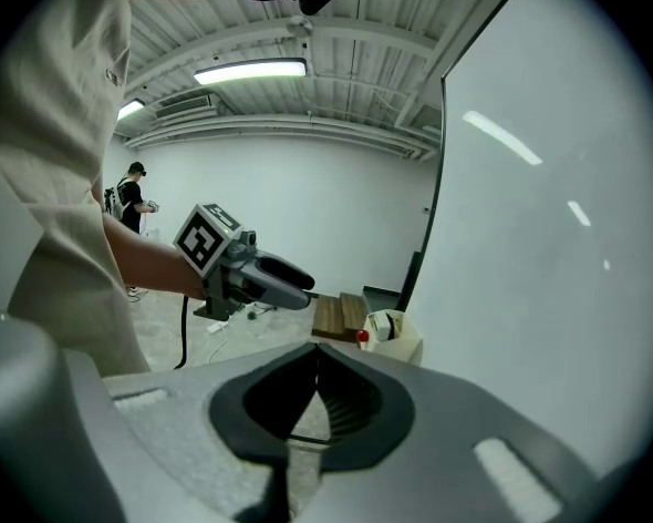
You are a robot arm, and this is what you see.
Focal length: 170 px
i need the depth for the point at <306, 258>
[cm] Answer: 259
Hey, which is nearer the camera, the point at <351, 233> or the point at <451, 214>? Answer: point at <451, 214>
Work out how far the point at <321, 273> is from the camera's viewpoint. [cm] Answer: 263
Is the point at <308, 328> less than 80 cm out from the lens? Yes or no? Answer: No
